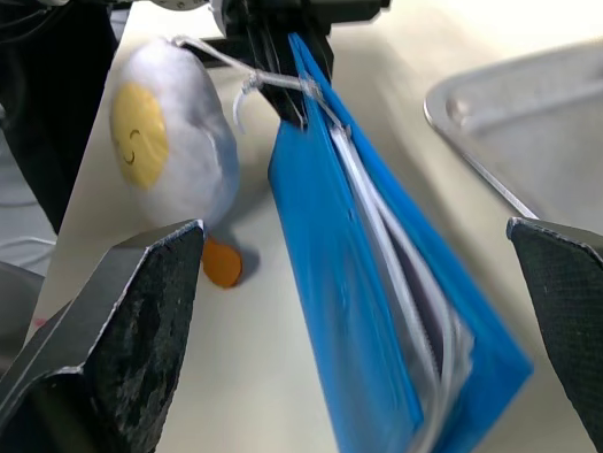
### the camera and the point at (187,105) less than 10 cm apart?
No.

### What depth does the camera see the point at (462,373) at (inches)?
3.7

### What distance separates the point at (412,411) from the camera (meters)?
0.098

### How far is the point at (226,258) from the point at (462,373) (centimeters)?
13.3

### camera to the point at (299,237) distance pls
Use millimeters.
195

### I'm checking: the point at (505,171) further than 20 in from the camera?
No.

